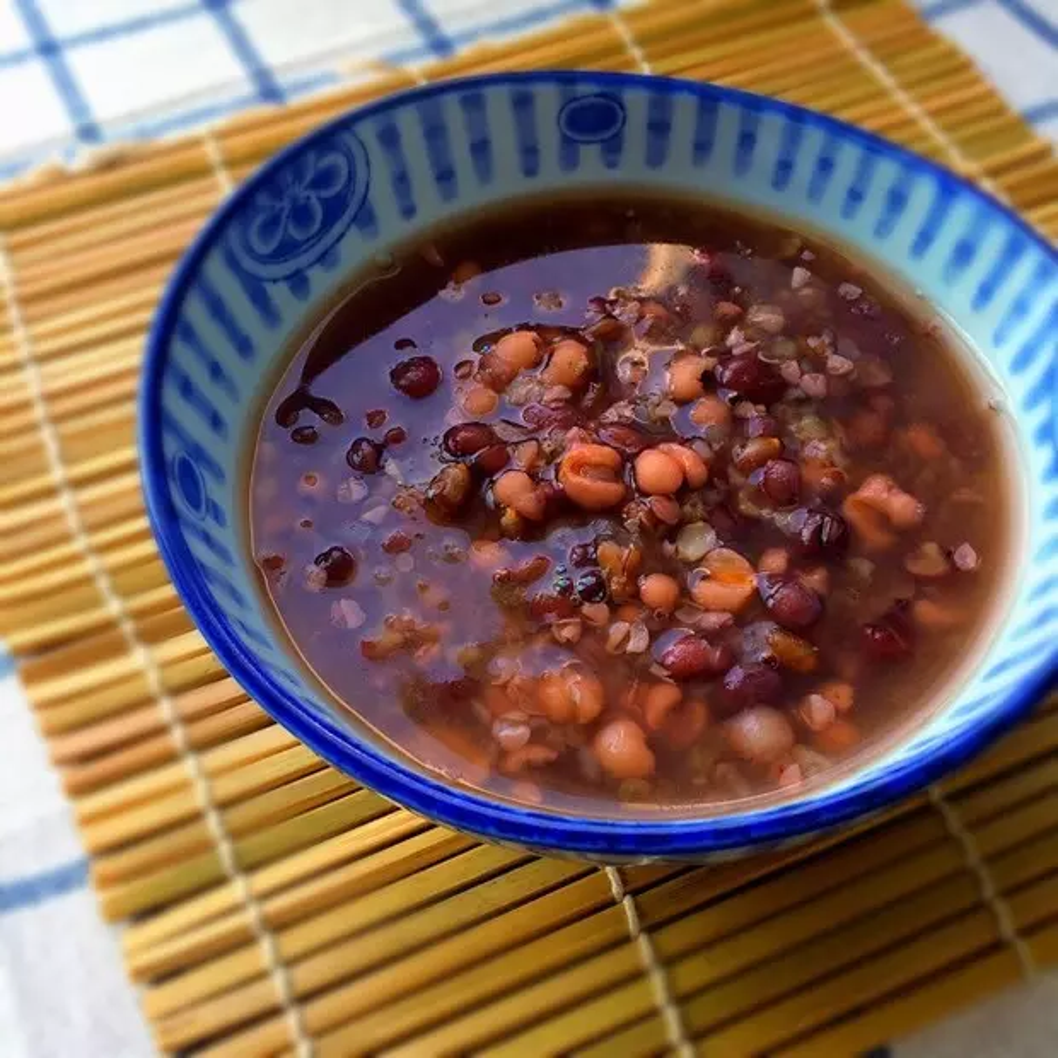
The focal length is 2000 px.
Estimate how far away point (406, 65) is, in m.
0.356
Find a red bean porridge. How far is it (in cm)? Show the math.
Location: (630, 507)
Endpoints: (251, 482), (1009, 528)
Span in pixels = √((1009 - 251)² + (528 - 482)²) = 759 px
Actual span ≈ 10.3 cm
Depth = focal length · actual span / span in pixels = 2000 · 10.3 / 759 = 27.1 cm
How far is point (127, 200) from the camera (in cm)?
32.9
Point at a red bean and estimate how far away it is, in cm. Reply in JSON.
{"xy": [751, 379], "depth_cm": 27.9}
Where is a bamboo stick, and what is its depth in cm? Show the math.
Location: (374, 949)
Endpoints: (156, 1028), (579, 864)
Span in pixels = √((579 - 156)² + (1028 - 864)²) = 454 px
Actual span ≈ 5.9 cm
Depth = focal length · actual span / span in pixels = 2000 · 5.9 / 454 = 26.0 cm
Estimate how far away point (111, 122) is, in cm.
34.6
